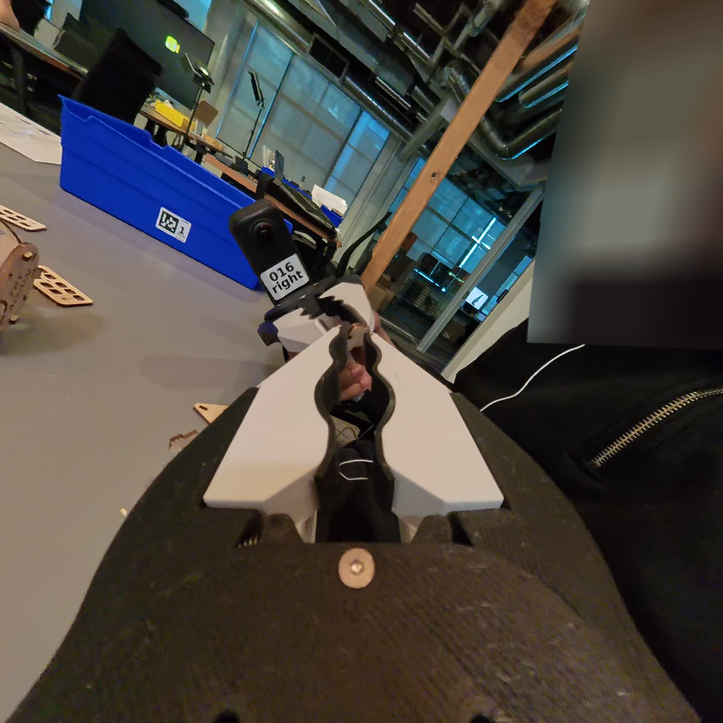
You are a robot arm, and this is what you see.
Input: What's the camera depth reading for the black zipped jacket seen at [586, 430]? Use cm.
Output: That's 22.7 cm.
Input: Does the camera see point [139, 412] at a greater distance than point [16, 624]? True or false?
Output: true
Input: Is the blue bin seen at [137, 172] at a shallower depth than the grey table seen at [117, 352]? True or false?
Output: false
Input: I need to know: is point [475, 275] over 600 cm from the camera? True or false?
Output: false
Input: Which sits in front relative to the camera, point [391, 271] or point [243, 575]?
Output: Point [243, 575], it seems.
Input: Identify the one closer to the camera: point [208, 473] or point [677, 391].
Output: Point [208, 473] is nearer the lens.
